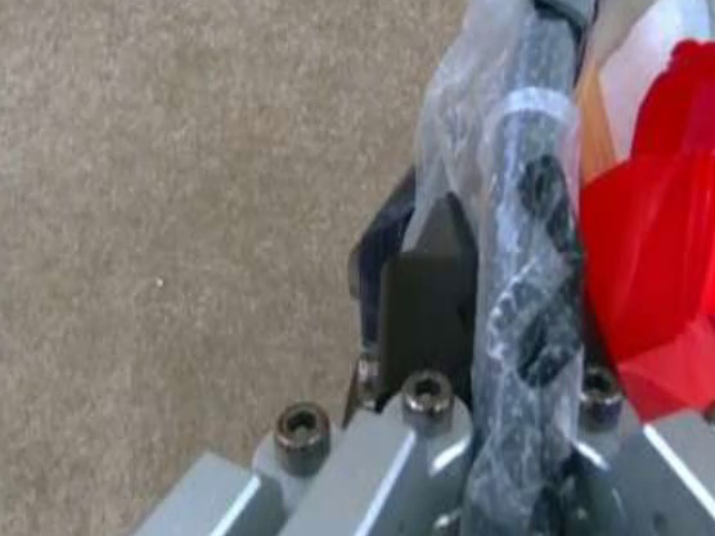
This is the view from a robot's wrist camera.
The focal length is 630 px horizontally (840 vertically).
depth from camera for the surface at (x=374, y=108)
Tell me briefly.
It's about 504 millimeters away.
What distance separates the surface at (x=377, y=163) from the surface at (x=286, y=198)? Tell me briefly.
That's roughly 74 millimeters.
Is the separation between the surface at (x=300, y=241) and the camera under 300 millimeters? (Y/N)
N
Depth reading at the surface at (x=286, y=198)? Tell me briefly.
Its depth is about 474 millimeters.
